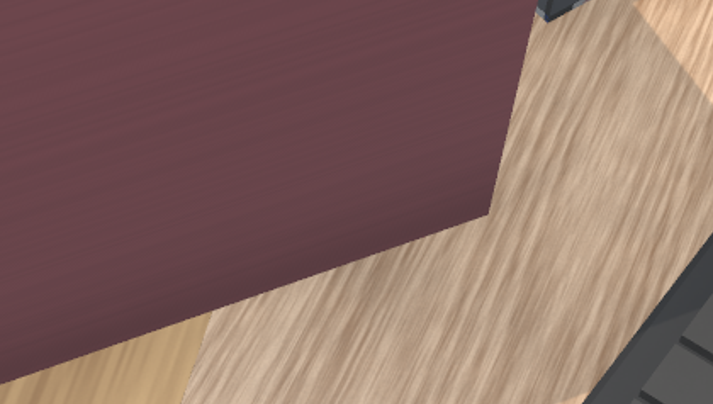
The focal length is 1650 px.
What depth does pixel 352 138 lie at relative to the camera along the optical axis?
1.241ft

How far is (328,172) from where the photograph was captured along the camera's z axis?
0.39 m

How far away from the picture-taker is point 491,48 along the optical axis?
0.38m

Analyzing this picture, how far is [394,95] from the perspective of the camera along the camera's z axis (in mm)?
373

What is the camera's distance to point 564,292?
420 mm
